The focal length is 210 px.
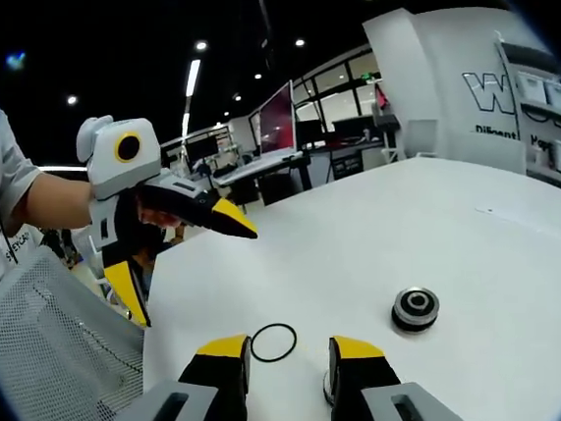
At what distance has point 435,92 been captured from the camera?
1.470 metres

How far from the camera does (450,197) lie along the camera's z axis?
0.357 m

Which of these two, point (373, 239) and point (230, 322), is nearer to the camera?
point (230, 322)

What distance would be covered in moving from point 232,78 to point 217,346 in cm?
434.6

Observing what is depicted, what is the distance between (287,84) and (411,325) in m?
0.685

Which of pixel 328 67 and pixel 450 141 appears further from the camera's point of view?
pixel 328 67

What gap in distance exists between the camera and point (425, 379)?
8.1cm

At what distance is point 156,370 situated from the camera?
135 millimetres

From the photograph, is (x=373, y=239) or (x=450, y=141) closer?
(x=373, y=239)

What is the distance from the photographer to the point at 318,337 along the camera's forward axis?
153mm

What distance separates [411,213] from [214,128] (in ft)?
17.432

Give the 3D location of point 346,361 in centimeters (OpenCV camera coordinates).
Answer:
(2.8, 6.4, 6.8)

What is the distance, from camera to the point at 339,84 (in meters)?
3.367

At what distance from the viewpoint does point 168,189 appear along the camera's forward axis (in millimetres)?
181

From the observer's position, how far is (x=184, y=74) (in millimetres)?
2633

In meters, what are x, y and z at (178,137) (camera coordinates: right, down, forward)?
(-2.661, -1.958, 4.755)

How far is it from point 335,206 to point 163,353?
420mm

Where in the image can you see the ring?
[274, 342]
